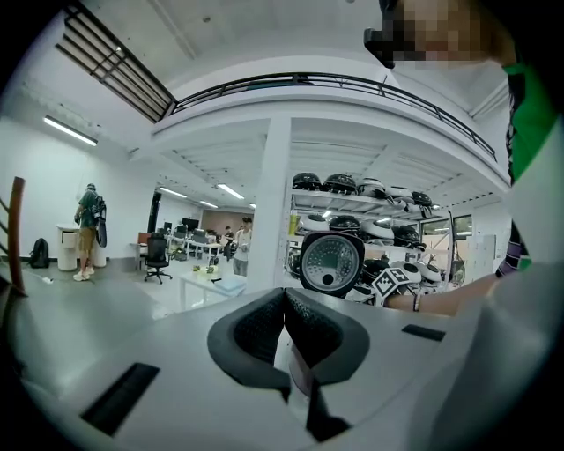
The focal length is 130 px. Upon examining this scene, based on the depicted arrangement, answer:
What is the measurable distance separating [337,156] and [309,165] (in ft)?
1.944

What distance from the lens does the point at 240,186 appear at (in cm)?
417.0

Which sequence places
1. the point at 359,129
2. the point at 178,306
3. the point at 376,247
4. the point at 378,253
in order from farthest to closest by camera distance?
the point at 378,253, the point at 178,306, the point at 359,129, the point at 376,247

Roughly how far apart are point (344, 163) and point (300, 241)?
2.019m

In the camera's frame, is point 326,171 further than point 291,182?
Yes

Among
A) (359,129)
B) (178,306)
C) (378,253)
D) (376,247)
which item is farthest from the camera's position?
(378,253)

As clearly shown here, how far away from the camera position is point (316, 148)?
199.5cm

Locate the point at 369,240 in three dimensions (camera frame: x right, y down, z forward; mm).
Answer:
(796, 141, 1088)

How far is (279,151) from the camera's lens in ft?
3.740

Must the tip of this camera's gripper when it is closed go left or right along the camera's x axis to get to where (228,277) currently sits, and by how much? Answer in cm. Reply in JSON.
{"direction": "left", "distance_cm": 74.2}

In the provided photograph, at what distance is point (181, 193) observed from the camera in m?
4.483

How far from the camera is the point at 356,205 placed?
4.609ft

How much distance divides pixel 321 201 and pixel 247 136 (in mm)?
1302

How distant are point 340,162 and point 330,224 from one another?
1674mm

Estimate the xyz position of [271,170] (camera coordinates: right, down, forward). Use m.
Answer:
(-0.090, -0.479, 1.130)

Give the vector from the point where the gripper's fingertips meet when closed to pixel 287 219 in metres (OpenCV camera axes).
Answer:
(0.042, -0.097, 1.085)

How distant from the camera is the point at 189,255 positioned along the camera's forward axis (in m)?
5.066

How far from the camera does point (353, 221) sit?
1160 millimetres

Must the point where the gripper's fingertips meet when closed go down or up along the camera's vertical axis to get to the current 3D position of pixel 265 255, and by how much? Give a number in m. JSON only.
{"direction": "down", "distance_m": 0.202}

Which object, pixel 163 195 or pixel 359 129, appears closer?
pixel 359 129

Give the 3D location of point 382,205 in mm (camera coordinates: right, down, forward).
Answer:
(1010, -192, 1166)

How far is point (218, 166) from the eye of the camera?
289.2 cm

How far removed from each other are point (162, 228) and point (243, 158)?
4.819 m

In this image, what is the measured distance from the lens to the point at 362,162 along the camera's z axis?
6.993ft

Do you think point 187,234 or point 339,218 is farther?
point 187,234

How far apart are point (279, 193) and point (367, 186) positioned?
85.2cm

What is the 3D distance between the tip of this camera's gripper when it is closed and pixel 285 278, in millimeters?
1279
